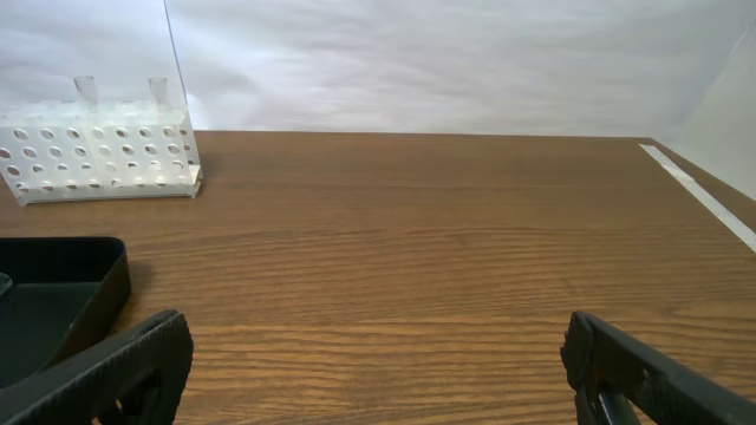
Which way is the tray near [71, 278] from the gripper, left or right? left
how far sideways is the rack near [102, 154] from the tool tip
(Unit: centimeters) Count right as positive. -30.5
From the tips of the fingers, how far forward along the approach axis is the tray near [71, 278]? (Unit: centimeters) 14.9
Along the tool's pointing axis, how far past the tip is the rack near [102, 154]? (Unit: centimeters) 28.0
